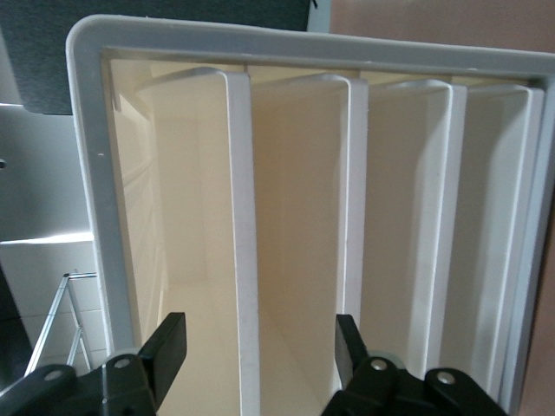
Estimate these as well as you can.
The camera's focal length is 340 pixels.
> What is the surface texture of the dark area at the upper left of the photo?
It has a finely speckled, fabric-like texture.
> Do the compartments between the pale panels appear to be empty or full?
The visible compartments appear to be empty.
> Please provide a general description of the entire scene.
A pale, hollow unit with a grey rim and several parallel inner panels fills most of the view. Two black gripper fingers extend into the frame from the bottom edge. A dark grey surface appears at the upper left, a metallic frame stands at the lower left, and a brownish surface is visible at the right.
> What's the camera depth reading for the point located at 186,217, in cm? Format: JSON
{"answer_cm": 52.9}
